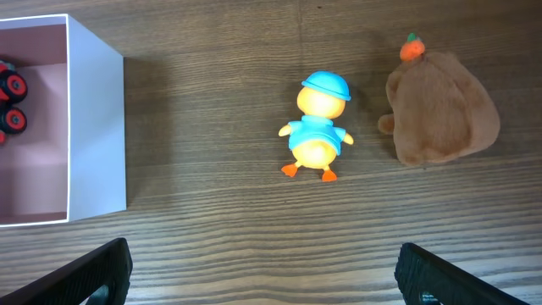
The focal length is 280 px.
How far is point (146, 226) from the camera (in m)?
0.321
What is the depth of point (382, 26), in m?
0.332
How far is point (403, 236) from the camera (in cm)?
30.8
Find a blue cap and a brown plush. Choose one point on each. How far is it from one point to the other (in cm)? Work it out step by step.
Blue cap: pixel (327, 84), depth ≈ 27.8 cm
Brown plush: pixel (440, 107), depth ≈ 24.2 cm
Offset in the image plane ≈ 9.8 cm
Depth offset = 27.8 - 24.2 = 3.6 cm
Total distance = √(offset in the image plane² + depth offset²) = √(9.8² + 3.6²) = 10.4 cm
